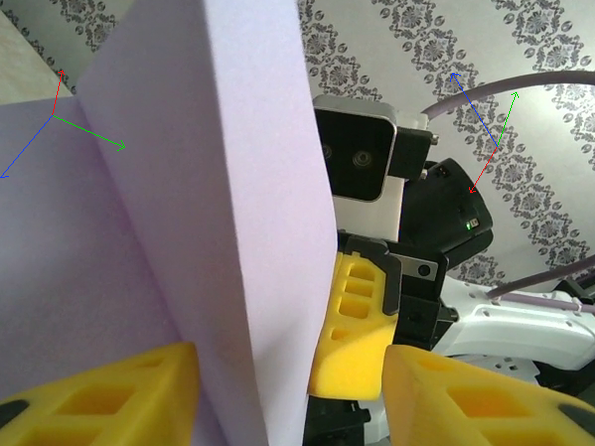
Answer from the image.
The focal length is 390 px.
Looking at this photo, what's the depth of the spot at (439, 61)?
Roughly 0.608m
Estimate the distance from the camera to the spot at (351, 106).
Roughly 0.175m
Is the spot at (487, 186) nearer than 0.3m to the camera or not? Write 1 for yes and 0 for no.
0
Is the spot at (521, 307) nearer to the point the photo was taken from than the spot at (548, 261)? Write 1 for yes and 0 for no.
1
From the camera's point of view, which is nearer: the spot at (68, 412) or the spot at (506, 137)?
The spot at (68, 412)
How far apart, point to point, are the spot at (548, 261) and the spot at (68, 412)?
Roughly 0.792m
